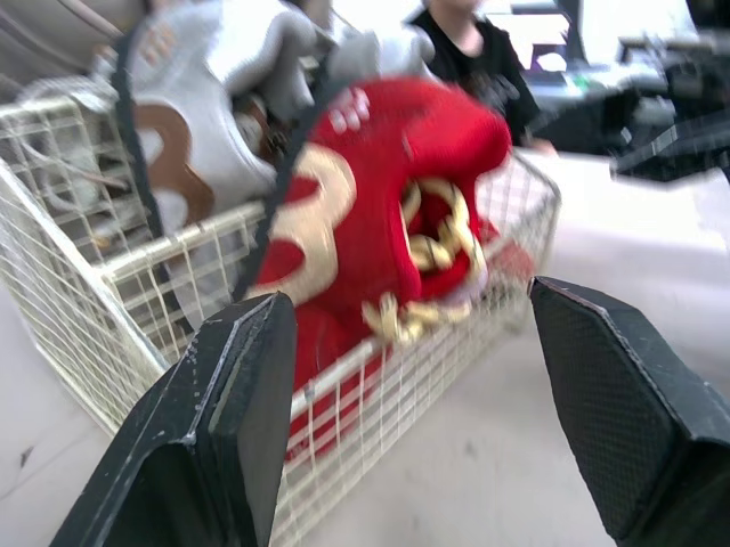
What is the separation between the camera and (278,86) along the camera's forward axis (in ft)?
0.597

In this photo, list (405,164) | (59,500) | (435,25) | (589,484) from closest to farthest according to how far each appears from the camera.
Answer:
(589,484), (405,164), (59,500), (435,25)

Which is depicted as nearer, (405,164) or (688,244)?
(405,164)

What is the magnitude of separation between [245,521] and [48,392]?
26.1cm

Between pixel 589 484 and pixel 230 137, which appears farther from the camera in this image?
pixel 230 137

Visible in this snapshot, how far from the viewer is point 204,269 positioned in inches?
7.30

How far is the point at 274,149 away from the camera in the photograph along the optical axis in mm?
186

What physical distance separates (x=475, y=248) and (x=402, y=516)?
128 millimetres

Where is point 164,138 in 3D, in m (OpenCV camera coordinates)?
(-0.075, -0.051, 0.165)

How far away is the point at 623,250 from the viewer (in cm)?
42.1

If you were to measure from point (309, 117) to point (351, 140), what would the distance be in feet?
0.072

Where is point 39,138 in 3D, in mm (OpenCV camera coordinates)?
(-133, -55, 179)

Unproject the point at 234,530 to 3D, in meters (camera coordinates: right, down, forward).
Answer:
(-0.019, 0.036, 0.063)

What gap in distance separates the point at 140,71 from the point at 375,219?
10.1 cm

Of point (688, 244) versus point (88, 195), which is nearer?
point (88, 195)

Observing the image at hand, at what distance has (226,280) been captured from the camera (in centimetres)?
19.2

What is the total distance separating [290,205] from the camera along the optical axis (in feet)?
0.551

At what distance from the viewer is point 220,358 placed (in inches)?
2.61

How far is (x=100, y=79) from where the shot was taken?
0.179 meters

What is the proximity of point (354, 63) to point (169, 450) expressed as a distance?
239 millimetres

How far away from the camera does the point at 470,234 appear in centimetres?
16.7

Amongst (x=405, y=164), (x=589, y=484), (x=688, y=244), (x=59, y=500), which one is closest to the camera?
(x=589, y=484)

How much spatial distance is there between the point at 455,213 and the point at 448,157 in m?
0.021
